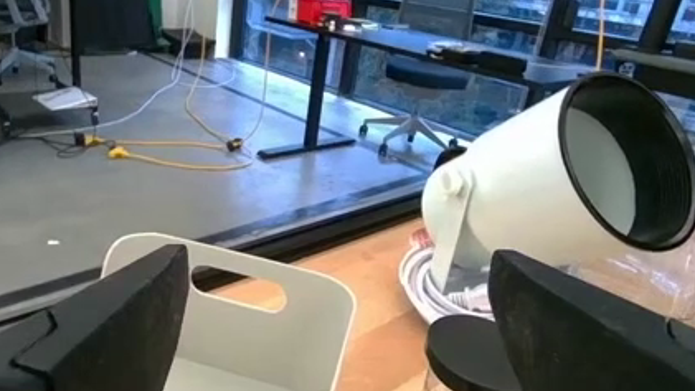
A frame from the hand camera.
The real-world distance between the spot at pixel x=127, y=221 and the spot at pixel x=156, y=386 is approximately 225 cm.
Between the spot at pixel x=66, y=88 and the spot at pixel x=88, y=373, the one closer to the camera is the spot at pixel x=88, y=373.
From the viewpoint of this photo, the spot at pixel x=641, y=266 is 56 cm away.
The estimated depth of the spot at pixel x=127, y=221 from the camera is 215 cm.
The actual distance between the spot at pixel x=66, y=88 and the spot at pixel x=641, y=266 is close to 361 cm.
